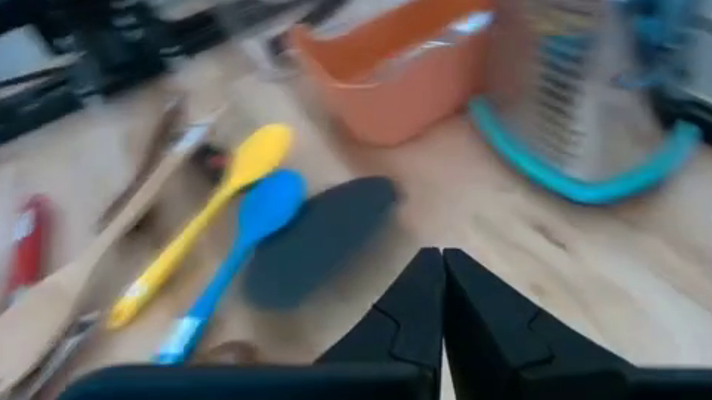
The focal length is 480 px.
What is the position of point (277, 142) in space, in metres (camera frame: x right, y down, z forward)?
(-0.065, -0.048, 0.410)

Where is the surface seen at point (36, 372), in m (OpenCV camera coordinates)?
(-0.216, 0.117, 0.349)

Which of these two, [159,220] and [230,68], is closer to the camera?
[159,220]

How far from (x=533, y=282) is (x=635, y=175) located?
0.10 meters

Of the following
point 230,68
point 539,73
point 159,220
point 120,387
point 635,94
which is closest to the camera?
point 120,387

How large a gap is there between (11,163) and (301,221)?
1.295 feet

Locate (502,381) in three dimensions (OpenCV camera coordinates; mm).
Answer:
(19, 23, 61)

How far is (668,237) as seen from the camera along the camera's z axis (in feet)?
0.99

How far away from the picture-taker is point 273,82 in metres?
0.54

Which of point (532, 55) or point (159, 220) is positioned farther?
point (159, 220)

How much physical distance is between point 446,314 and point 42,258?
45.0 cm

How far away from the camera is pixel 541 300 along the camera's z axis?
0.30 m

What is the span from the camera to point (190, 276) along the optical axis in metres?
0.39

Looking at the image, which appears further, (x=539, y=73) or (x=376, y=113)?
(x=376, y=113)

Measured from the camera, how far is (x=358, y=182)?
37.6 centimetres

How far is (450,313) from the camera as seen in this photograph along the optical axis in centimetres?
8.6

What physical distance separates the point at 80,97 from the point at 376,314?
644 mm

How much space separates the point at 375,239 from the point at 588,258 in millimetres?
150

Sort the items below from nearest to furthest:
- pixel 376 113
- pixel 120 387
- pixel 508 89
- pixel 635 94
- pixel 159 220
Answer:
pixel 120 387
pixel 635 94
pixel 508 89
pixel 376 113
pixel 159 220

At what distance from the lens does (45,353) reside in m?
0.35

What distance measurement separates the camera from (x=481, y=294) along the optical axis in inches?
3.08

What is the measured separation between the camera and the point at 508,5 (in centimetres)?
30.3
